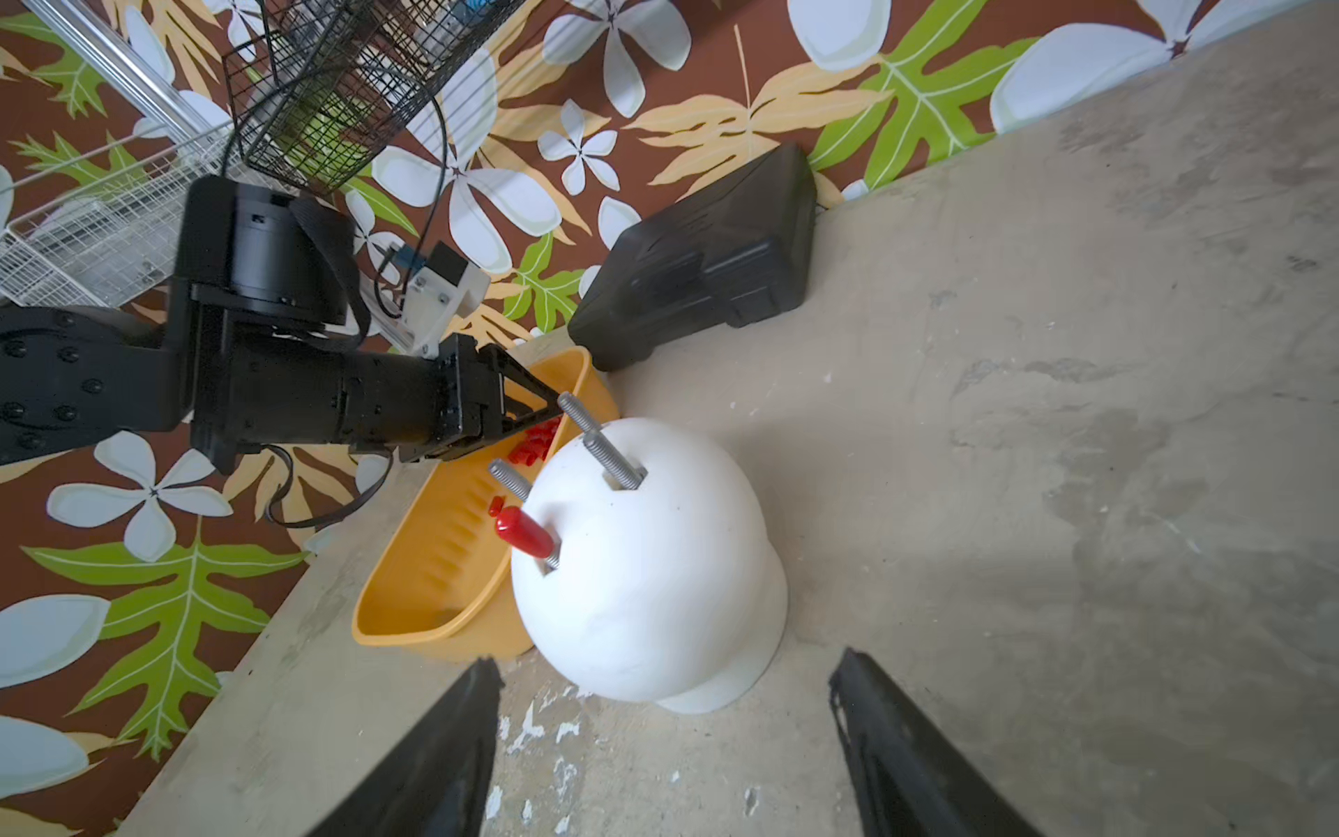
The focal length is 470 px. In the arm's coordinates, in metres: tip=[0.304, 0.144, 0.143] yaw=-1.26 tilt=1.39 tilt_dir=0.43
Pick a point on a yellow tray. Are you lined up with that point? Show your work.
Yellow tray: pixel (434, 602)
Where the gripper would land, going straight down: below the picture
Offset right in the picture ~ -0.292 m
Offset up in the picture ~ 0.165 m
Picture right, in the arm's axes = (cos(yaw), sin(yaw)) = (cos(-1.26), sin(-1.26)) = (0.306, -0.952)
Picture up, in the arm's axes = (-sin(yaw), cos(yaw)) = (0.952, 0.306)
Move = offset right * picture right + offset up * picture up = -0.292 * (0.306, -0.952) + 0.165 * (0.952, 0.306) = (0.068, 0.328) m
Target = tip + move = (0.304, 0.144) + (0.068, 0.328) = (0.372, 0.472) m
Length of the move = sqrt(0.068**2 + 0.328**2) = 0.335 m
Lined up (within 0.02 m)? 0.335 >= 0.02, so no
